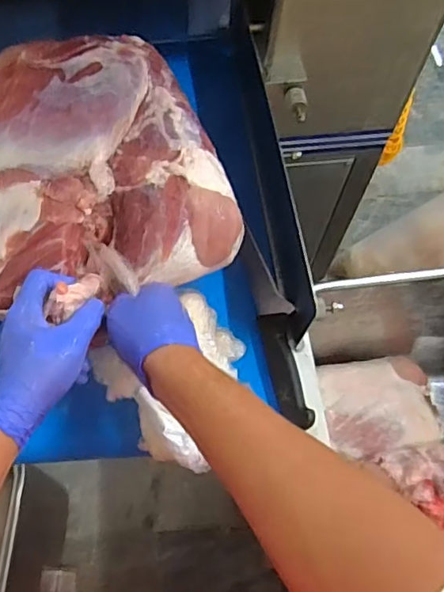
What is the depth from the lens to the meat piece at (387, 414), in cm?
114.7
